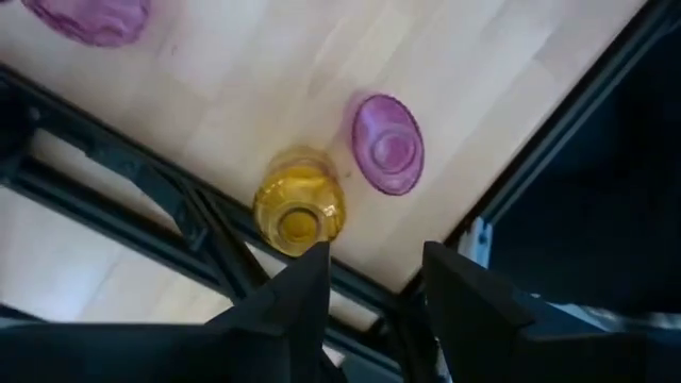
Input: State the lateral offset of the purple vase at x=90, y=16 with respect to the gripper tips.
Output: left 6.4 inches
Input: Is the yellow vase at x=299, y=200 within a radius of 3 inches around the gripper fingertips? (Y/N)
Output: N
Input: Up or down from the gripper's aim in the wrist cam: how far to the purple vase at x=90, y=16?
Output: up 3.4 inches
Input: How far ahead of the fingertips is the purple vase at x=90, y=16, measured along the gripper's pointing direction?
Output: 5.2 inches
